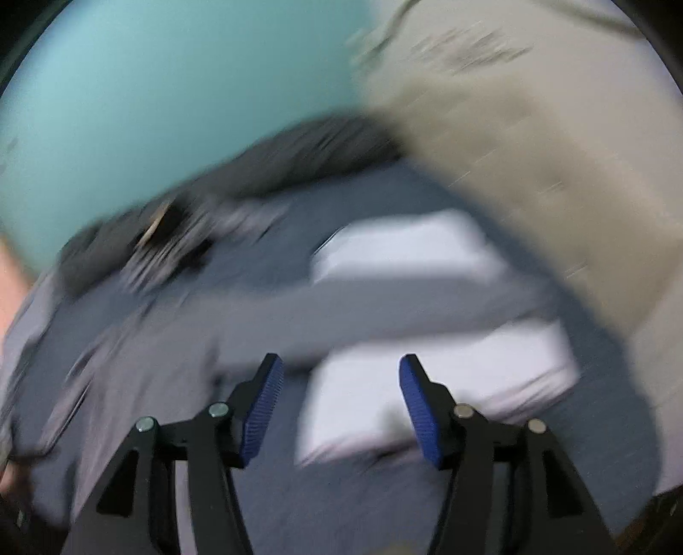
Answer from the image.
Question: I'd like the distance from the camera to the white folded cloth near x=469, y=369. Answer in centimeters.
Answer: 20.2cm

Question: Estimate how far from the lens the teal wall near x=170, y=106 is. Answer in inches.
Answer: 31.2in

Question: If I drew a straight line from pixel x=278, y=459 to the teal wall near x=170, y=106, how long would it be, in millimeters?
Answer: 1398mm

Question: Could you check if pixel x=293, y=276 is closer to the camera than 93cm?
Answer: yes

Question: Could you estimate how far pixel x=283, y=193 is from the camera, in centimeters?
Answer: 86.3cm

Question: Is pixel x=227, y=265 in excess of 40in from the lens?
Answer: no

